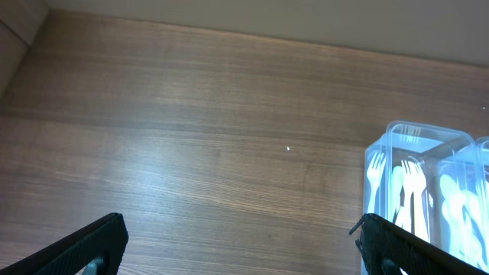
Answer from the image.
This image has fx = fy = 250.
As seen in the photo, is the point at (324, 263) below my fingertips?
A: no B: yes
B
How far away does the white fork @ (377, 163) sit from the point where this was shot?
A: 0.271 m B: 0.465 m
B
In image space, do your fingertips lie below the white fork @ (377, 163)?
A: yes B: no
A
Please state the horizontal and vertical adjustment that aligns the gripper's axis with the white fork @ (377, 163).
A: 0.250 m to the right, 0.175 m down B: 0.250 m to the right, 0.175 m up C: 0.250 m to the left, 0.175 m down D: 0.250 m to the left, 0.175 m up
A
